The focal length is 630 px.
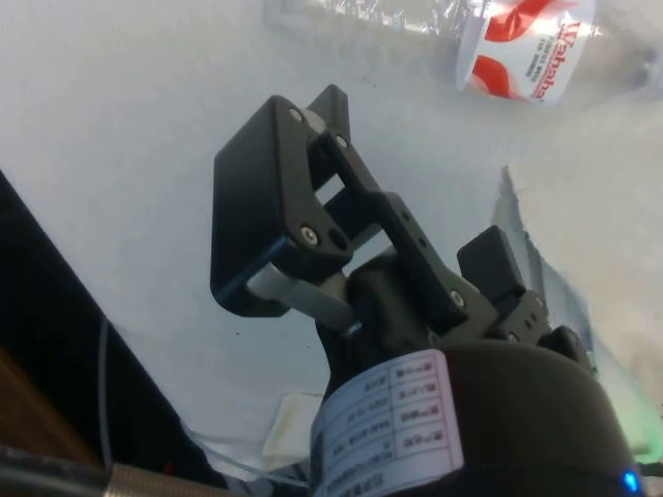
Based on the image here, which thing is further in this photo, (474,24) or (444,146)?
(444,146)

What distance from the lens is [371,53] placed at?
1.232ft

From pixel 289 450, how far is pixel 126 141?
373 mm

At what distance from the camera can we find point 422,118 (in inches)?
15.80

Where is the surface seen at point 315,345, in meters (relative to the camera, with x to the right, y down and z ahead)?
(-0.016, 0.077, 0.563)

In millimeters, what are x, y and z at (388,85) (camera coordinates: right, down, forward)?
(34, -108, 390)

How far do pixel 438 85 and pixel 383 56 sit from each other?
0.038 metres

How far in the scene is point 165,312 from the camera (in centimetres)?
56.7

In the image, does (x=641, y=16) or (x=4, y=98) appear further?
(x=4, y=98)

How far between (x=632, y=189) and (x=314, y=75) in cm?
21.7

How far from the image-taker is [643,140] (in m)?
0.387

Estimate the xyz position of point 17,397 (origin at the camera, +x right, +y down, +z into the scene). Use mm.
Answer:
(-382, 166, 768)

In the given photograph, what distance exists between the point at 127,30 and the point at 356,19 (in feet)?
0.475

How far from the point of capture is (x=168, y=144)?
1.459ft

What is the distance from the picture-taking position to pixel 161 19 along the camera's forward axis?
0.385 meters

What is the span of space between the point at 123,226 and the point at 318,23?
0.772ft

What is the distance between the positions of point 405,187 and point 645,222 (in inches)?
6.33

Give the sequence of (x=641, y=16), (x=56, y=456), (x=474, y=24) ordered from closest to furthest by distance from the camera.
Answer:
(x=474, y=24), (x=641, y=16), (x=56, y=456)

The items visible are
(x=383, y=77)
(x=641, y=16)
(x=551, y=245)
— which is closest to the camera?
(x=641, y=16)

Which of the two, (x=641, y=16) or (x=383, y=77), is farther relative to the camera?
(x=383, y=77)

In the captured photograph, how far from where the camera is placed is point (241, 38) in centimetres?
38.5

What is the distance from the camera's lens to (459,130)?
403 millimetres

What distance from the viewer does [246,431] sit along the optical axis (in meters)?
0.676
